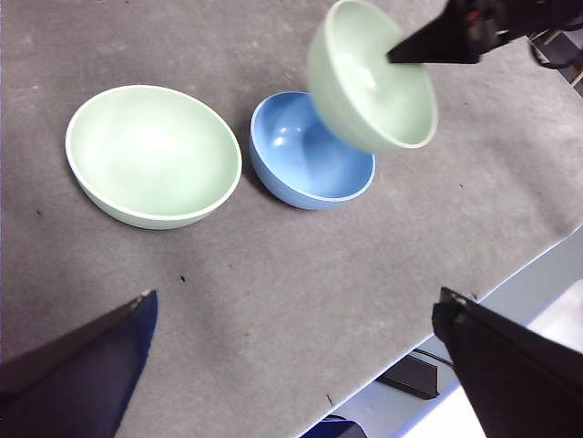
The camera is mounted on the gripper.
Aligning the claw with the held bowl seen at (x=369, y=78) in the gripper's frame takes 3 inches to the right and 2 inches up.
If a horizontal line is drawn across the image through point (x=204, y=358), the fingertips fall above it.
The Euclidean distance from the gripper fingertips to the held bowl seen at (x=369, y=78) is 14 inches.
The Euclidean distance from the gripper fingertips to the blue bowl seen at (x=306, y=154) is 14 inches.
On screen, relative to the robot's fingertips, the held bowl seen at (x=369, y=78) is higher.
